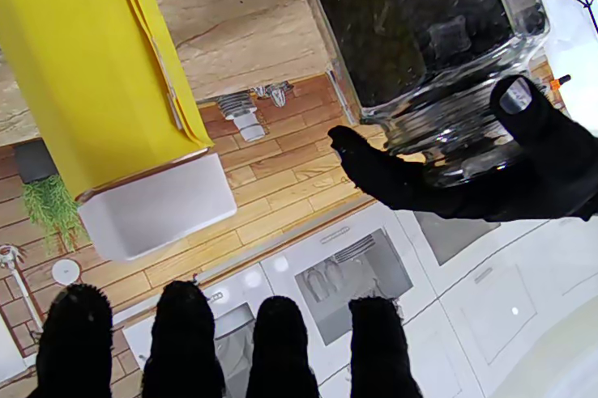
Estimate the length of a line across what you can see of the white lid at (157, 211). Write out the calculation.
Real size ≈ 3.2 cm
Edges: (144, 173), (169, 243)
Size in pixels = √((169 − 144)² + (243 − 173)²) = 74 px
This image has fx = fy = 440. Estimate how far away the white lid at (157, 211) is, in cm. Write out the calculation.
Distance = focal length × real size ÷ size in pixels = 440 × 3.2 ÷ 74 = 19.0 cm
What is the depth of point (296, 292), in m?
0.69
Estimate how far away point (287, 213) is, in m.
0.72
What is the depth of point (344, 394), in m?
0.69
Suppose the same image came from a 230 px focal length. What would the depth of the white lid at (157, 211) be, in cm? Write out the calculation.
Distance = focal length × real size ÷ size in pixels = 230 × 3.2 ÷ 74 = 9.9 cm
